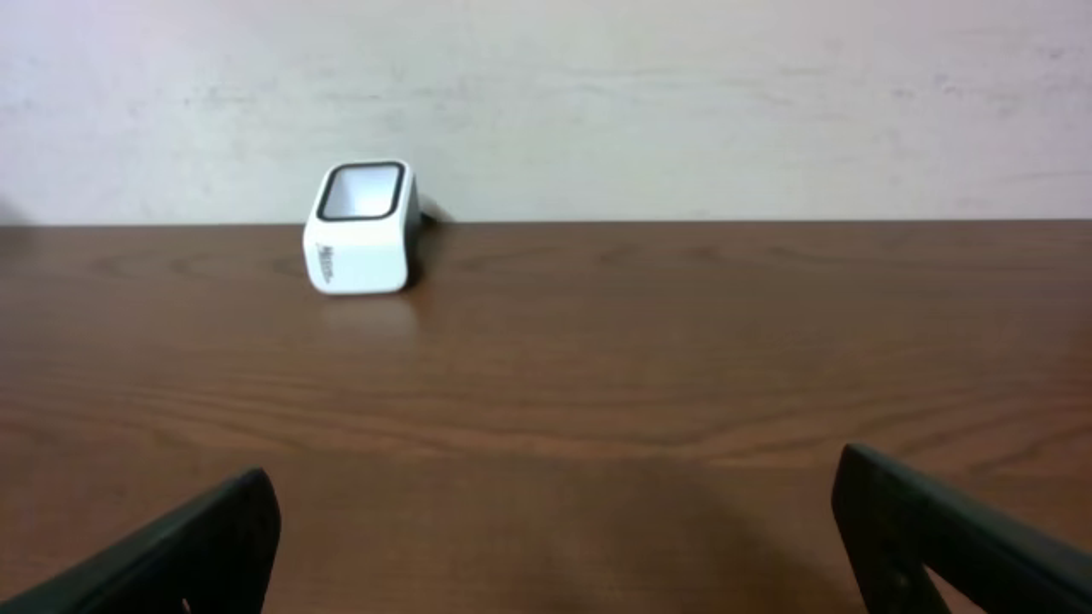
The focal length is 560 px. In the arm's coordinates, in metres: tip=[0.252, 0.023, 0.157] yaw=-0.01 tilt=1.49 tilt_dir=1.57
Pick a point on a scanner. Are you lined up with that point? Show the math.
Scanner: pixel (364, 231)
Spot straight below the gripper: below the picture
Error right in the picture ~ -0.158 m
Error up in the picture ~ 0.369 m
Picture right, in the arm's axes = (cos(yaw), sin(yaw)) = (cos(-0.01), sin(-0.01)) = (1.000, -0.010)
Picture up, in the arm's axes = (-sin(yaw), cos(yaw)) = (0.010, 1.000)
Move = error right * picture right + error up * picture up = -0.158 * (1.000, -0.010) + 0.369 * (0.010, 1.000) = (-0.154, 0.371) m
Target = tip + move = (0.252, 0.023) + (-0.154, 0.371) = (0.098, 0.394) m
Distance to move = sqrt((-0.154)**2 + 0.371**2) = 0.402 m
Lined up (within 0.02 m)? 0.402 >= 0.02, so no
